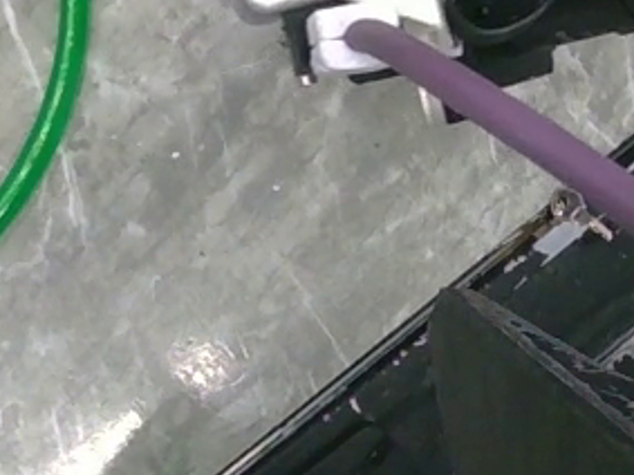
Input: Along the viewing direction, how far away is the spot at [411, 272], in cm?
Output: 42.6 centimetres
Input: closer to camera: the spot at [70, 171] or the spot at [567, 399]?
Output: the spot at [567, 399]
Input: Tell me how far into the scene the spot at [507, 303] sits, measured from the camera. [cm]
Output: 44.1 centimetres
Input: Where along the depth axis is the spot at [388, 189], counting from the camera, in cm?
Output: 42.0 centimetres
